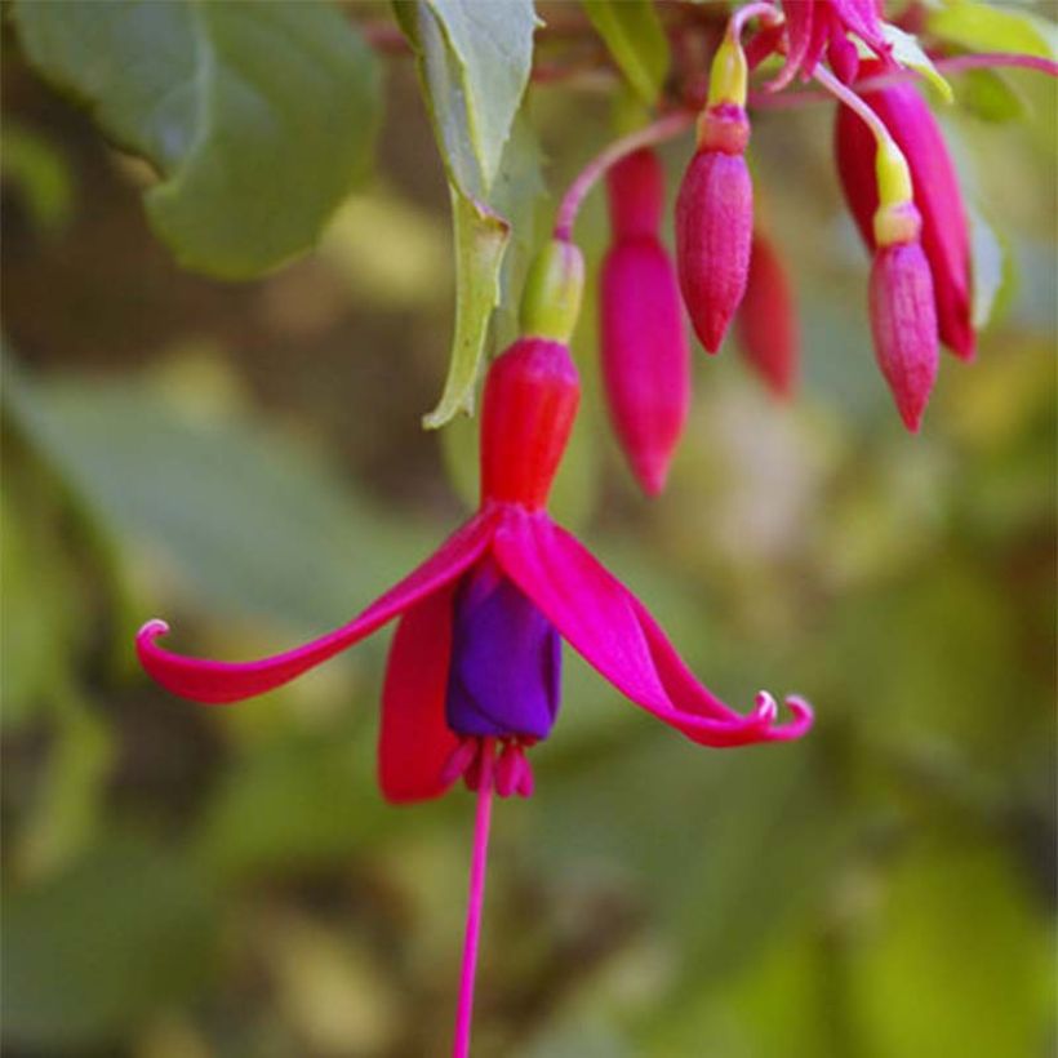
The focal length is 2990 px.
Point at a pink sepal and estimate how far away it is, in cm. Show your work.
Pixel: (316, 650)
Edges: (167, 689), (487, 545)
Span in the image = sqrt((487 - 167)**2 + (689 - 545)**2) = 351 px
True span ~ 2.3 cm
Depth = focal length * true span / span in the image = 2990 * 2.3 / 351 = 19.6 cm
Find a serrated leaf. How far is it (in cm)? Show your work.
Pixel: (470, 299)
Edges: (444, 423), (483, 207)
Span in the image = sqrt((483 - 444)**2 + (423 - 207)**2) = 219 px
True span ~ 1.5 cm
Depth = focal length * true span / span in the image = 2990 * 1.5 / 219 = 20.5 cm
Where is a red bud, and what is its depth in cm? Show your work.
Pixel: (928, 196)
Edges: (863, 70), (972, 356)
Span in the image = sqrt((972 - 863)**2 + (356 - 70)**2) = 306 px
True span ~ 2.2 cm
Depth = focal length * true span / span in the image = 2990 * 2.2 / 306 = 21.5 cm
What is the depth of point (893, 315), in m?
0.207
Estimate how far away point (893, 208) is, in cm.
20.8
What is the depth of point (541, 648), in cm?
20.9
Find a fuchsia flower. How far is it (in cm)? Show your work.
Pixel: (498, 621)
Edges: (168, 688), (622, 585)
Span in the image = sqrt((622 - 168)**2 + (688 - 585)**2) = 466 px
True span ~ 3.2 cm
Depth = focal length * true span / span in the image = 2990 * 3.2 / 466 = 20.5 cm
